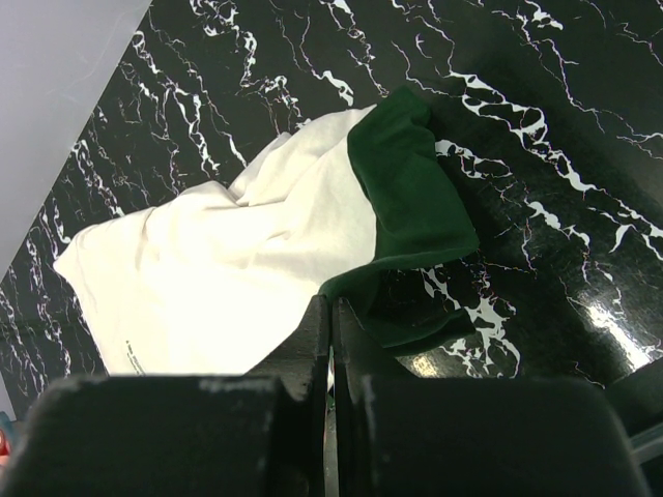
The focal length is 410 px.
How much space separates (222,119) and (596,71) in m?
0.39

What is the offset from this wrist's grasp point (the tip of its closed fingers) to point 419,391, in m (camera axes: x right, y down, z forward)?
(0.009, -0.008, -0.116)

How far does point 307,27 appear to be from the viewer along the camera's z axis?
1.432 feet

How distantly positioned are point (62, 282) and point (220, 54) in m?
0.49

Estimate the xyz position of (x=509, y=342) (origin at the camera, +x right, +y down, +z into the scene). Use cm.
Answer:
(14.5, 7.5, 33.7)

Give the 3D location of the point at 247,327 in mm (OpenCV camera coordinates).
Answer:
(-104, 88, 478)

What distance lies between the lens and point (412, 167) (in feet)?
1.15

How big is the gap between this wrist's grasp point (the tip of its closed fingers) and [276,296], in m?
0.30

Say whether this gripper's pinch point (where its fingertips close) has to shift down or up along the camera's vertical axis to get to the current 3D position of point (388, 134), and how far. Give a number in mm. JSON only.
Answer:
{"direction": "up", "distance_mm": 122}

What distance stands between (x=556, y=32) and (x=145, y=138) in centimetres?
52.2

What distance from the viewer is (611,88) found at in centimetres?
29.8

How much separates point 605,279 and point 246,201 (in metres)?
0.34

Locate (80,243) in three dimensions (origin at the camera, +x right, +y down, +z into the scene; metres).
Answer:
(-0.405, -0.014, 0.638)

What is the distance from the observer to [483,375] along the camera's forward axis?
0.35 m

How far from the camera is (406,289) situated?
38.1 centimetres

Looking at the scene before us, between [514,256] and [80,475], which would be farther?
[514,256]

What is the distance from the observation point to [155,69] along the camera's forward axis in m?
0.57

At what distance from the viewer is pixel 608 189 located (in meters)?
0.30

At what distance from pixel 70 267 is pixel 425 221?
0.60 meters

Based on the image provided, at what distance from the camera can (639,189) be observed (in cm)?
29.1

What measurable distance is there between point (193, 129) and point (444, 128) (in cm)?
33.5

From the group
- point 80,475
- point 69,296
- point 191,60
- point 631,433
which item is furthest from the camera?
point 69,296

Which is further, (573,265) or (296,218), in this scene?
(296,218)

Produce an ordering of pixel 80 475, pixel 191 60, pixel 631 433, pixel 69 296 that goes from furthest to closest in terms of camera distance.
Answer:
pixel 69 296, pixel 191 60, pixel 631 433, pixel 80 475

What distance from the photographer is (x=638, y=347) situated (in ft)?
0.96

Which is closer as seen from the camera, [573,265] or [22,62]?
[573,265]

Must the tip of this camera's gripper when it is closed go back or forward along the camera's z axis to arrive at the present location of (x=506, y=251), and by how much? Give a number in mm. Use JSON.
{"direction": "forward", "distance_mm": 188}
